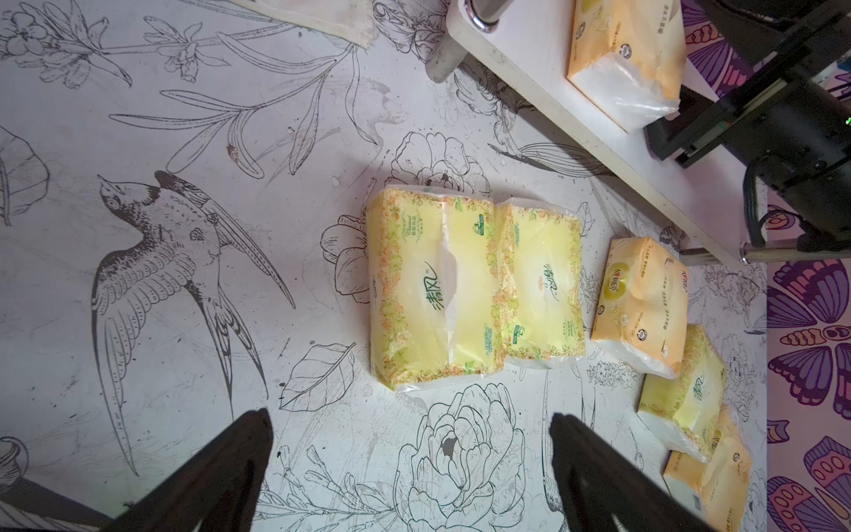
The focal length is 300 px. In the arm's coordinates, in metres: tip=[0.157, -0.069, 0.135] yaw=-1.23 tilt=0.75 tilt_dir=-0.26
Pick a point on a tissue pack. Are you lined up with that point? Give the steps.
Tissue pack: pixel (642, 305)
Where the gripper would land if lowered straight down: (327, 360)
Offset right in the picture ~ 0.317 m
Offset up in the picture ~ 0.034 m
Picture right, in the arm's axes = (cos(yaw), sin(yaw)) = (cos(-1.23), sin(-1.23)) = (0.334, -0.942)
Picture up, in the arm's axes = (-sin(yaw), cos(yaw)) = (0.942, 0.334)
Move = offset right * picture right + offset up * picture up = 0.317 * (0.334, -0.942) + 0.034 * (0.942, 0.334) = (0.138, -0.287) m
Target = tip + move = (0.157, -0.069) + (0.138, -0.287) = (0.295, -0.356) m
Length of the move = sqrt(0.138**2 + (-0.287)**2) = 0.318 m
Lined up (within 0.02 m)? 0.318 >= 0.02, so no
